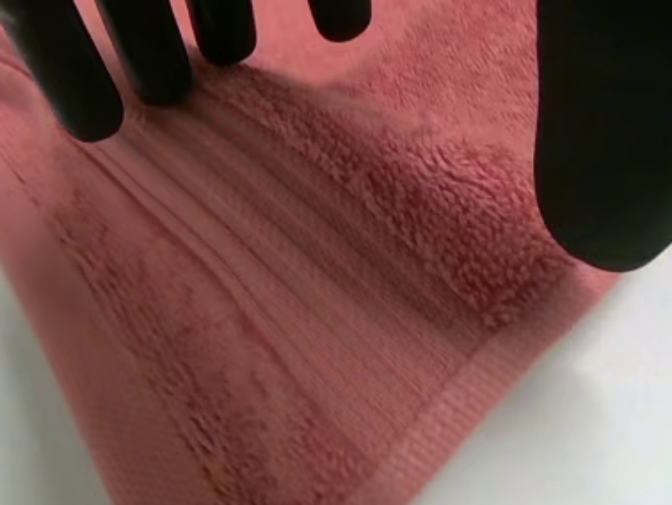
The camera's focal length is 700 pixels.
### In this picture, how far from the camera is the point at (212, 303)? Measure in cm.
It's roughly 14.9 centimetres from the lens.

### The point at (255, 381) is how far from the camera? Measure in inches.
Depth: 5.4 inches.

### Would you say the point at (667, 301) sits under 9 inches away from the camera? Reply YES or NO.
YES

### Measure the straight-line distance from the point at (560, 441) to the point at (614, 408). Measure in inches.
Best guess: 0.5 inches.

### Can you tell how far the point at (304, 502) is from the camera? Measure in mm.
The camera is 130 millimetres from the point at (304, 502).

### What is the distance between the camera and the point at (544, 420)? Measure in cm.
The depth is 13.6 centimetres.

